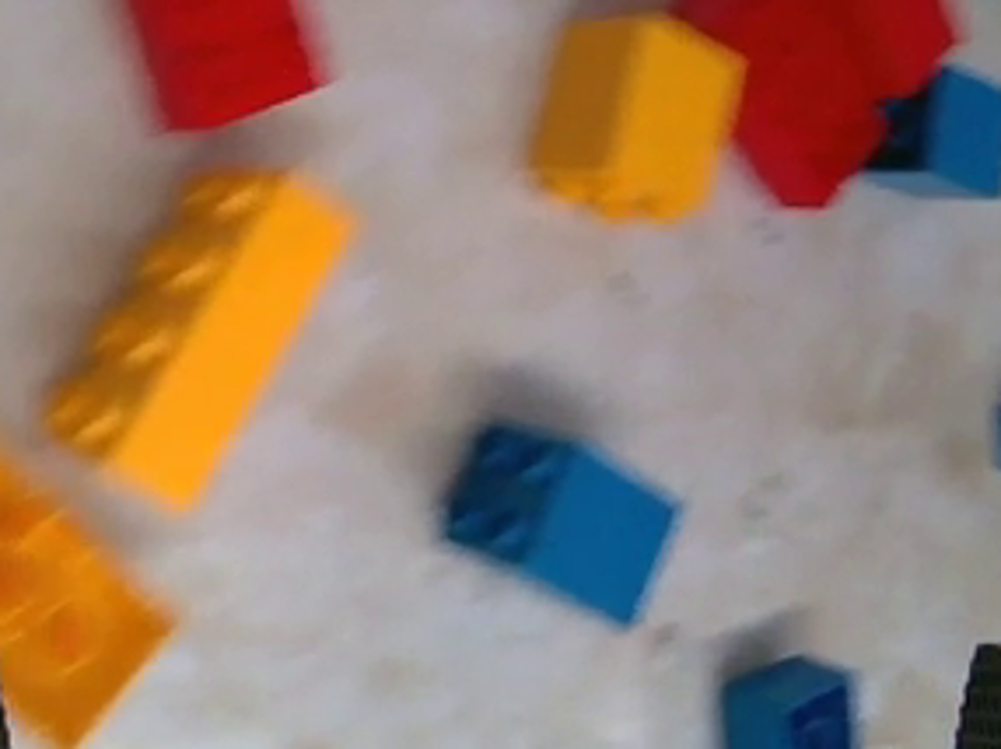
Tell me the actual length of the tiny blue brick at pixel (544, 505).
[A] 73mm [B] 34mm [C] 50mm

C

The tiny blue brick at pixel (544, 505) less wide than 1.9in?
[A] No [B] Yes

B

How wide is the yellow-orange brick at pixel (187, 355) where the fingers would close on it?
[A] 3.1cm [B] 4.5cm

A

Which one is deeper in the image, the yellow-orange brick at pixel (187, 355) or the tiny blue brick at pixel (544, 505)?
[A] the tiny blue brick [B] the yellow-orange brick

A

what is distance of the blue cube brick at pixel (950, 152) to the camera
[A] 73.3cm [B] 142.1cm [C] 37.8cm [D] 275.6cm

C

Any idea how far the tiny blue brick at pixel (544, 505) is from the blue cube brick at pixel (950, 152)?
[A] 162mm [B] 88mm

A

